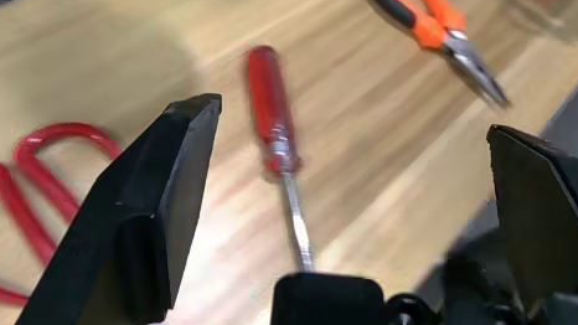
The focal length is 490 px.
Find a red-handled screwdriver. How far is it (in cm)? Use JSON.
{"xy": [267, 84], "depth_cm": 31.3}
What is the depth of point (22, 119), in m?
0.286
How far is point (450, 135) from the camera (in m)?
0.351
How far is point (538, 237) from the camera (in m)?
0.098
